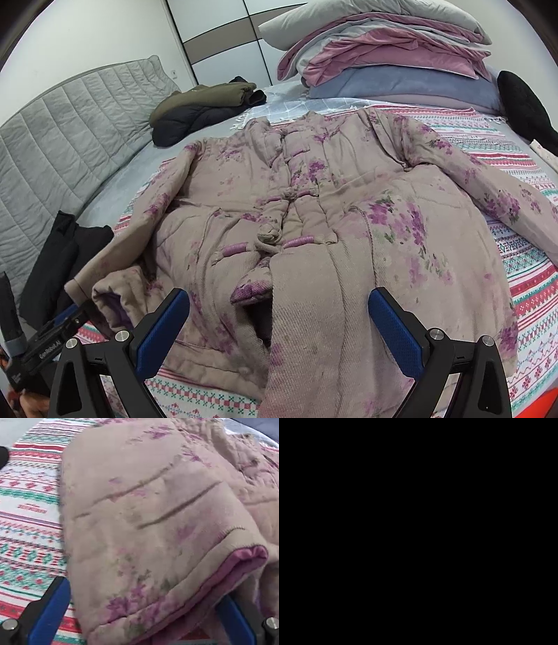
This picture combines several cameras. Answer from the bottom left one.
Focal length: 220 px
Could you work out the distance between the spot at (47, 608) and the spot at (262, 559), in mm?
104
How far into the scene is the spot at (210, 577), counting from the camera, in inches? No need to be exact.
4
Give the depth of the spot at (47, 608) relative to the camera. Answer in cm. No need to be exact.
8
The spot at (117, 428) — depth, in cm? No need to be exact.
34
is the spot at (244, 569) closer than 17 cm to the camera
Yes
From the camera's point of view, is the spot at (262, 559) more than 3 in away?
Yes
